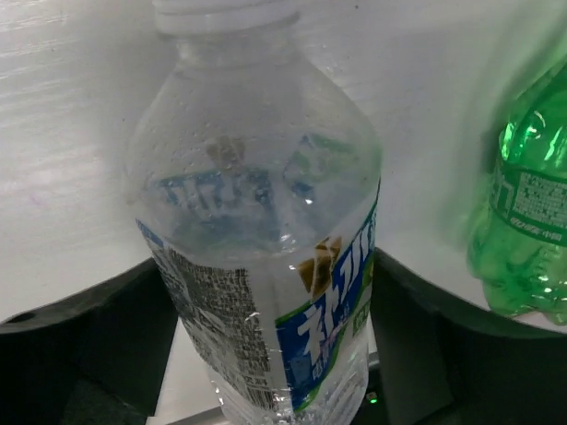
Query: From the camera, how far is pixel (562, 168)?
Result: 13.4 centimetres
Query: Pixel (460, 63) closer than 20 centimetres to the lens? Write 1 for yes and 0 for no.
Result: 1
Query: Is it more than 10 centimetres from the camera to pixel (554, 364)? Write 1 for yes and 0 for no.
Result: 0
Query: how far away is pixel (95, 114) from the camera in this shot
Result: 11.9 centimetres
